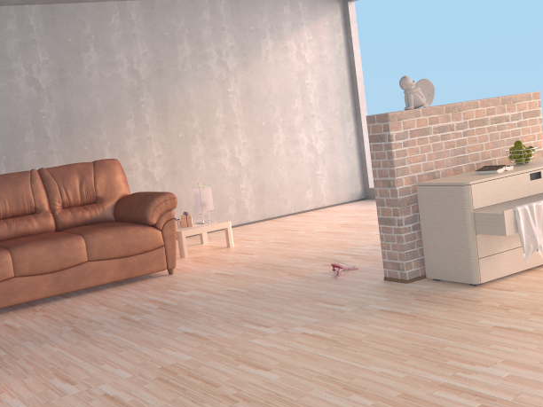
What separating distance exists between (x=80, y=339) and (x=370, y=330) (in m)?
1.68

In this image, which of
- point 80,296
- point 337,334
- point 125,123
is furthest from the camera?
point 125,123

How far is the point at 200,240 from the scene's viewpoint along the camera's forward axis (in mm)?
7629

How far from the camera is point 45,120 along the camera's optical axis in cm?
732

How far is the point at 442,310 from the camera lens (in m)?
4.24

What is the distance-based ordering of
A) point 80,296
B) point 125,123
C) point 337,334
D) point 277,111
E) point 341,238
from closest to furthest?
point 337,334, point 80,296, point 341,238, point 125,123, point 277,111

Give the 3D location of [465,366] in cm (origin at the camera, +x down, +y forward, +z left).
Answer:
(68, 334, -80)

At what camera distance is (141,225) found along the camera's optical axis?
6055 millimetres

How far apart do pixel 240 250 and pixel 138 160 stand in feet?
5.41

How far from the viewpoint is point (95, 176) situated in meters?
6.56

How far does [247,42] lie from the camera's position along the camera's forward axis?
858 centimetres

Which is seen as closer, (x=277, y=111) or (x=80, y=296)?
(x=80, y=296)

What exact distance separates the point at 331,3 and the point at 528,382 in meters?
6.84

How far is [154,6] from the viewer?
794 cm

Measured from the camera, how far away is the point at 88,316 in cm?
508

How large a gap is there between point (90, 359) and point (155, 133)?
4218 millimetres

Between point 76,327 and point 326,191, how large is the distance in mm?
4885

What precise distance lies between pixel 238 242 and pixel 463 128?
9.33 feet

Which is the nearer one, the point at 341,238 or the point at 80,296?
the point at 80,296

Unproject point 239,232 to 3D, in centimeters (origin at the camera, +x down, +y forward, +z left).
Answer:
(30, 807, 33)

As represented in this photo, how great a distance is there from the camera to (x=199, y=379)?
3.54 meters

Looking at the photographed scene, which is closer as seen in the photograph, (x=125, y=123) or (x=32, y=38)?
(x=32, y=38)

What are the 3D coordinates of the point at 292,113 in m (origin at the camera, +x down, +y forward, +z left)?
(-1.02, 8.94, -0.23)
